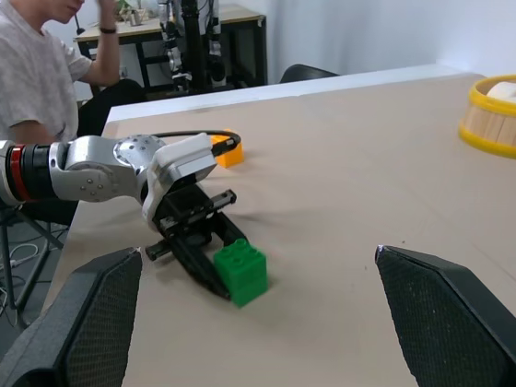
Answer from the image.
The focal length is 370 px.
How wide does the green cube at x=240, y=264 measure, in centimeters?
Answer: 3.8 centimeters.
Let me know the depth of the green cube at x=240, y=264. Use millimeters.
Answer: 289 millimeters.
